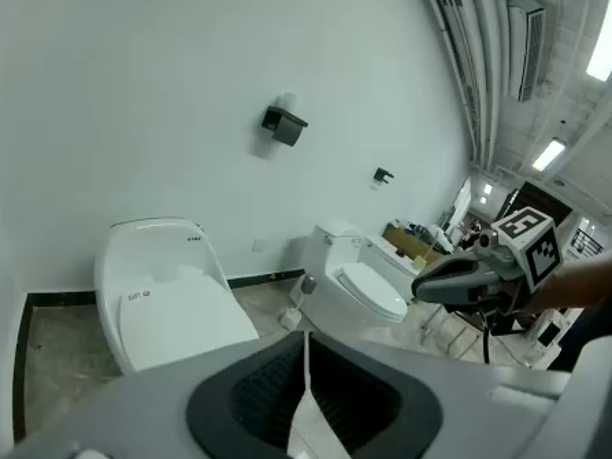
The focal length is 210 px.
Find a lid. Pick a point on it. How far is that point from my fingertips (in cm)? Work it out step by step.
Where the fingertips would meet: pixel (320, 327), depth ≈ 11.0 cm
Lid: pixel (363, 282), depth ≈ 118.3 cm
Ahead = object depth − fingertip depth = 118.3 − 11.0 = 107.3 cm
Right of the fingertips ≈ 33.3 cm
Down from the fingertips ≈ 24.9 cm
Distance = √(ahead² + right² + down²) = √(107.3² + 33.3² + 24.9²) = 115.1 cm
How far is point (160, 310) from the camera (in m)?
0.503
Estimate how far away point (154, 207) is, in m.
0.772
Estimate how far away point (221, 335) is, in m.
0.547
